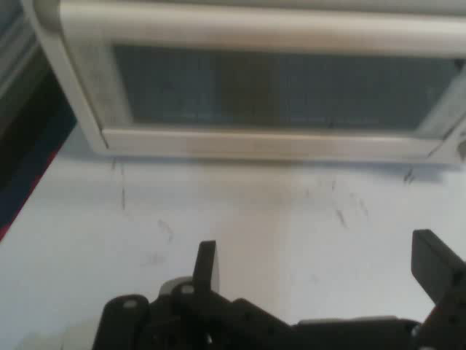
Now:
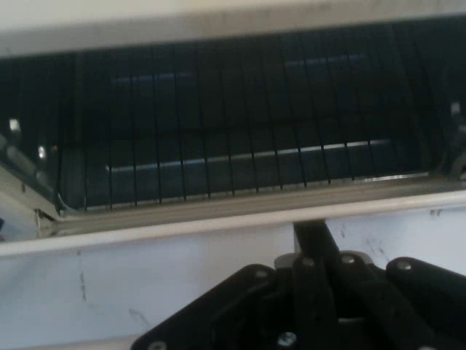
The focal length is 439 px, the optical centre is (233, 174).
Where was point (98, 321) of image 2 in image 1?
[136, 224]
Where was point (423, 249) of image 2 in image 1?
[395, 206]
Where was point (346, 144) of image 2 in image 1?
[345, 122]
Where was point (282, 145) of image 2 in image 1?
[294, 116]
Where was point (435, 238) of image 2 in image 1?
[405, 200]
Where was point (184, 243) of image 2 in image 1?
[209, 178]
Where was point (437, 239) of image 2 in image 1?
[408, 201]
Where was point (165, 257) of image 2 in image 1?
[193, 186]
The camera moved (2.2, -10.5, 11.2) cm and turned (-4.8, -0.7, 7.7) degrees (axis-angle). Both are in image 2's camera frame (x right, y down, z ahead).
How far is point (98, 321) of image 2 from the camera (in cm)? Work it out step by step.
In image 1: (136, 224)
Lens distortion: small
With the camera's turn undone = (136, 224) rotated by (4.8, 0.7, -7.7) degrees = (147, 199)
Parallax in y = 199 − 321 = -122 px
Pixels from centre = 199 − 174 = 25 px
Depth = (focal length × move down − pixels from centre × move ahead) / parallax = (439 × (-10.5) − 25 × 11.2) / (-122) = (-4609.5 − 280) / (-122) = -4889.5 / (-122) = 40.1 cm
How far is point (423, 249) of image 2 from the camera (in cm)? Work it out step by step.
In image 1: (395, 206)
Lens distortion: small
With the camera's turn undone = (395, 206) rotated by (4.8, 0.7, -7.7) degrees = (401, 147)
Parallax in y = 147 − 249 = -102 px
Pixels from centre = 147 − 174 = -27 px
Depth = (focal length × move down − pixels from centre × move ahead) / parallax = (439 × (-10.5) − (-27) × 11.2) / (-102) = (-4609.5 − (-302.4)) / (-102) = -4307.1 / (-102) = 42.2 cm
